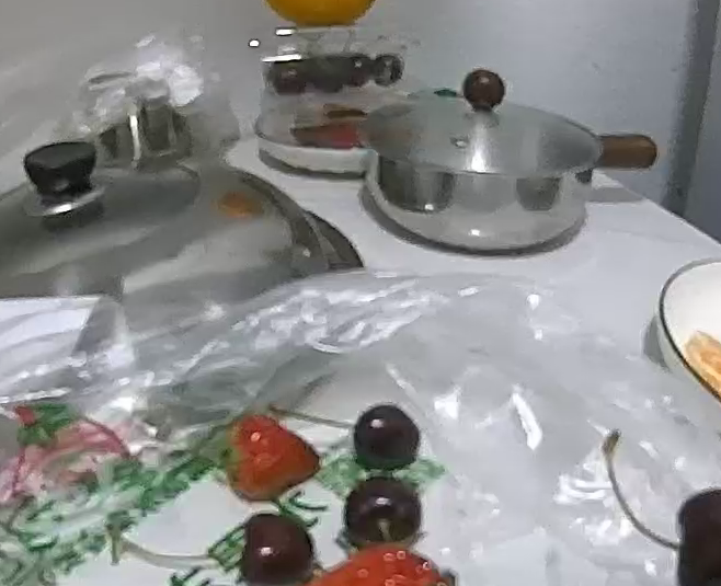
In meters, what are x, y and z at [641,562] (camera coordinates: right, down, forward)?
(0.107, 0.096, 0.221)

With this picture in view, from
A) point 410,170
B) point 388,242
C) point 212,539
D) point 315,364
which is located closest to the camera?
point 212,539

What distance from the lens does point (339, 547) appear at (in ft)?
0.78

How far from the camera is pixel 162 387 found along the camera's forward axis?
25.0 cm

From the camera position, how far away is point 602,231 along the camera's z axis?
1.551ft

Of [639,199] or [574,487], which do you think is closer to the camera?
[574,487]

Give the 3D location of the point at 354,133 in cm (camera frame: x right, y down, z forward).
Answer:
(-0.5, -13.2, 54.3)

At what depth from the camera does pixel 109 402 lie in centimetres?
24.4

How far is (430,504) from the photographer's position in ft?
0.83

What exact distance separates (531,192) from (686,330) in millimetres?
125

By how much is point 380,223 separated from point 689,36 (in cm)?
65.7

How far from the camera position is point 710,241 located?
0.47 metres

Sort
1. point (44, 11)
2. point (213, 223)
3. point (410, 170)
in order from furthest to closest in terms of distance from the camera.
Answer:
point (44, 11) → point (410, 170) → point (213, 223)

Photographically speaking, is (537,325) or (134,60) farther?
(134,60)

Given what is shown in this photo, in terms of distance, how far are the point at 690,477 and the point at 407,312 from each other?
0.13 meters

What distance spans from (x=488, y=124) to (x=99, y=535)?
340mm

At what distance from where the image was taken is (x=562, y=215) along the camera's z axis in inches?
16.73

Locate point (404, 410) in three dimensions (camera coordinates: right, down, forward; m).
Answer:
(0.019, 0.051, 0.289)

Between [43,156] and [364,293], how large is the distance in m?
0.20

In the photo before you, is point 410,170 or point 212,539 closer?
point 212,539

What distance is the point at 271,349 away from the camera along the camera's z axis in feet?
0.85

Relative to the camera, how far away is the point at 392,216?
45.0cm

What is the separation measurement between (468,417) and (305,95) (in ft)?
1.12
